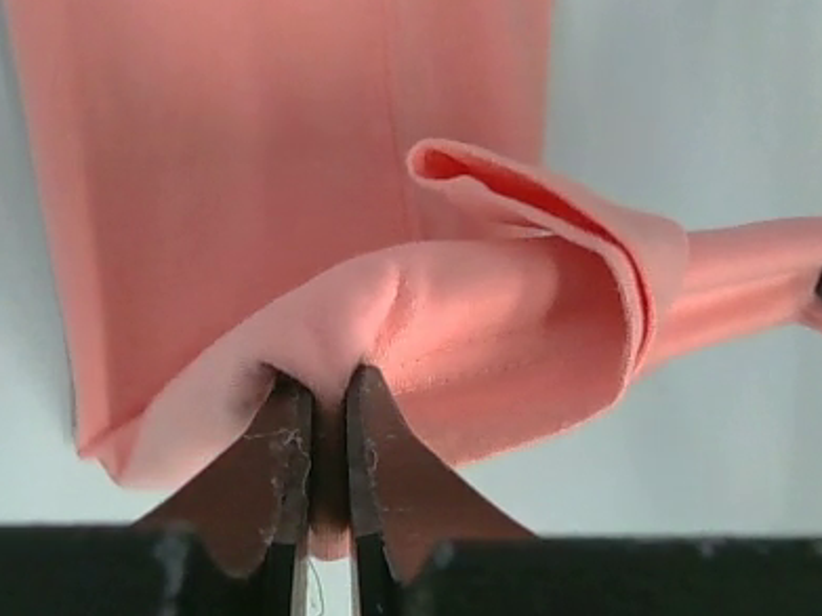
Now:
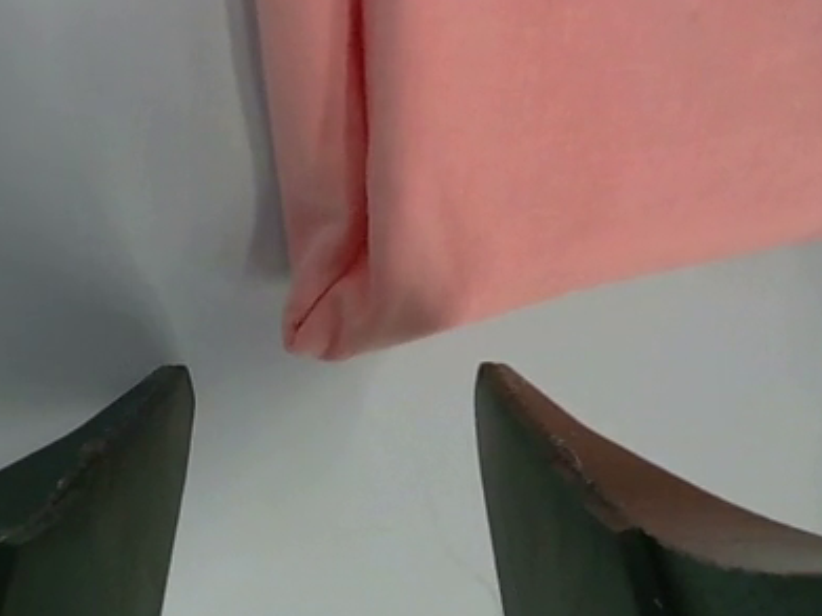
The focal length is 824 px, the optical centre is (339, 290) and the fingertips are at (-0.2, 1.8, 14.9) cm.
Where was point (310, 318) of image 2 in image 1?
[86, 450]
